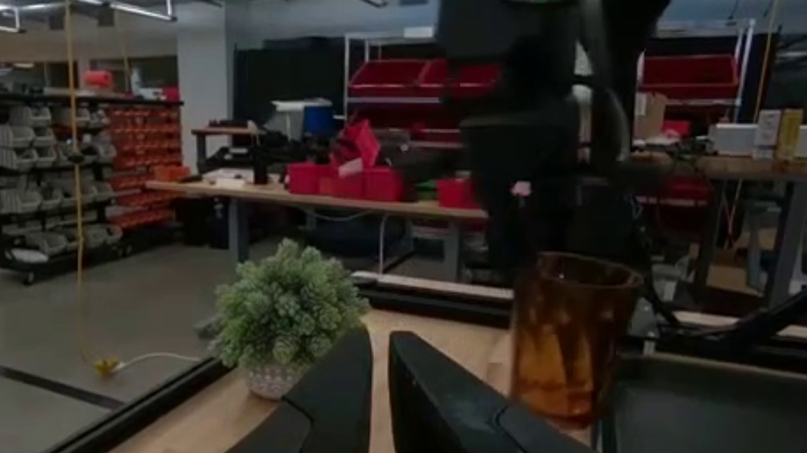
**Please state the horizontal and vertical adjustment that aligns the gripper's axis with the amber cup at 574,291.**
0.157 m to the right, then 0.102 m down

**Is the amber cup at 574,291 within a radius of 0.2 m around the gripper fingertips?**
nope

